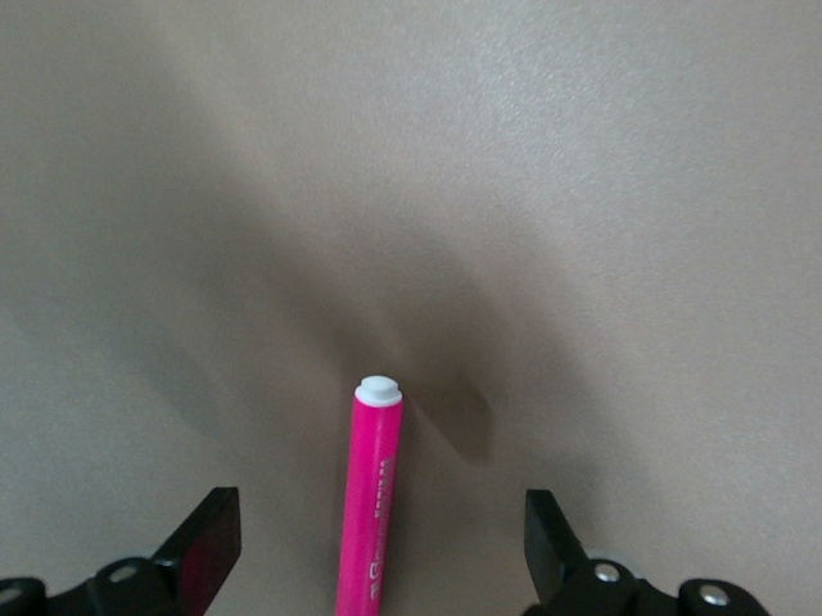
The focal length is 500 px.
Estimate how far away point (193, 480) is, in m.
0.181
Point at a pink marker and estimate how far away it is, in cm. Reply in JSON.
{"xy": [373, 502], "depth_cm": 15.6}
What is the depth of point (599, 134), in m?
0.140
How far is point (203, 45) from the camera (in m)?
0.149
